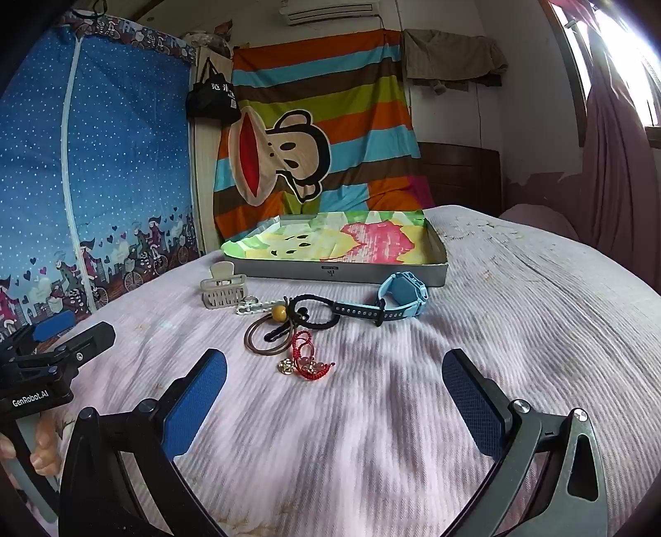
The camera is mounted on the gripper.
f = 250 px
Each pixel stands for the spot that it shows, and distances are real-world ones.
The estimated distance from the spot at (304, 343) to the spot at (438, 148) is 1.7m.
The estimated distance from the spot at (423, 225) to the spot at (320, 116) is 1.4m.
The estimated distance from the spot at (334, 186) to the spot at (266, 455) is 1.5m.
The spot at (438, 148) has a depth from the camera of 1.5m.
